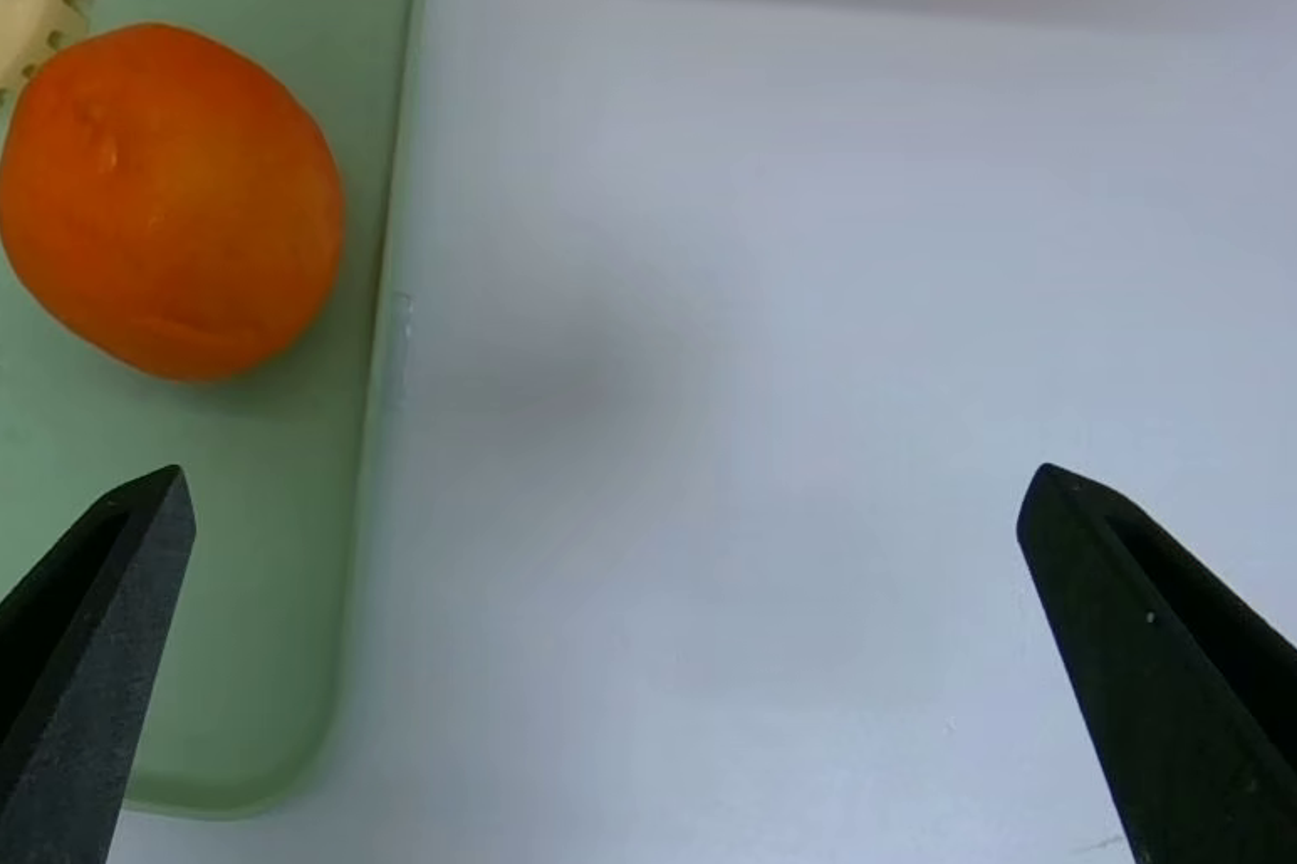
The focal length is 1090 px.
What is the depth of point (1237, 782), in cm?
8.0
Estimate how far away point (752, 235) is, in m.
0.283
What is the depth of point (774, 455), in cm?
28.2
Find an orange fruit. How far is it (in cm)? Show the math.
Pixel: (168, 192)
Edges: (99, 346), (243, 58)
Span in pixels = √((243 - 99)² + (346 - 58)²) = 322 px
Actual span ≈ 6.8 cm
Distance from the camera = focal length × actual span / span in pixels = 1090 × 6.8 / 322 = 23.0 cm
